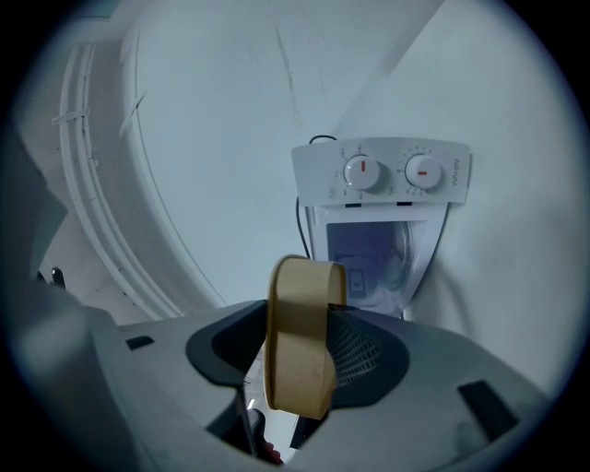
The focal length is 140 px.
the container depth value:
0.090 meters.
